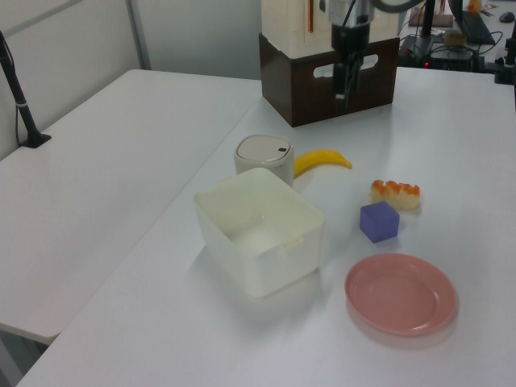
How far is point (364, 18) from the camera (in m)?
0.916
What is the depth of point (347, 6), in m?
0.909
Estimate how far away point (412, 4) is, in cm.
80.6
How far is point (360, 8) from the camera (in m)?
0.910
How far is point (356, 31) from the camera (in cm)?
94.4
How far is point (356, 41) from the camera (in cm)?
95.6
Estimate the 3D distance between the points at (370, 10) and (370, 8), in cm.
0.5
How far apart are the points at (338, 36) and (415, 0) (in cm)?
19.3
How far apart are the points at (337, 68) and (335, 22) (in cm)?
8.6
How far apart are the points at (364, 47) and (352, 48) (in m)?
0.025
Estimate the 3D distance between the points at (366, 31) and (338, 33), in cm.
5.4
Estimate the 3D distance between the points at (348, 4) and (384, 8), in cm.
10.2
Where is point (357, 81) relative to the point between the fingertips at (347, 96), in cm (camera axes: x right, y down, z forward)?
2.4, -3.7, 1.6
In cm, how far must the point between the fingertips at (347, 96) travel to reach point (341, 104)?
5.6
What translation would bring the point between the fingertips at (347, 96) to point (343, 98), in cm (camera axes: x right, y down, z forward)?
-2.0, 1.6, -5.6
